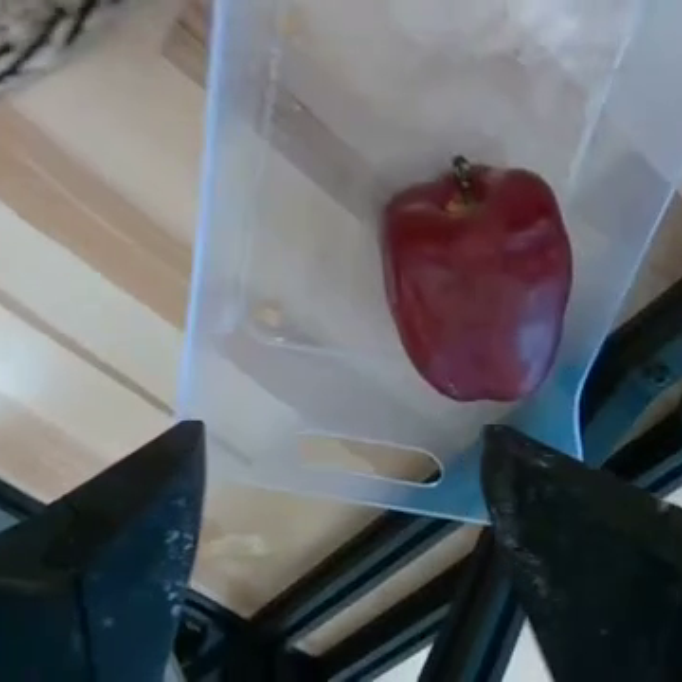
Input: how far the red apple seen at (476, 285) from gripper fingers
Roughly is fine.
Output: roughly 11 cm
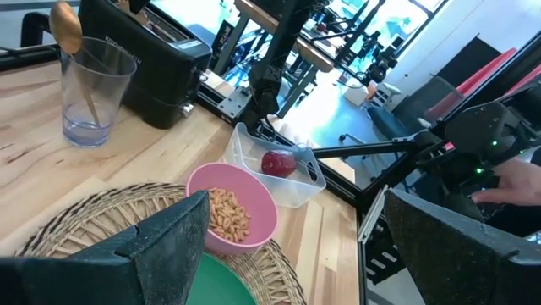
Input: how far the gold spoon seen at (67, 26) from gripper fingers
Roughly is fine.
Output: roughly 34 cm
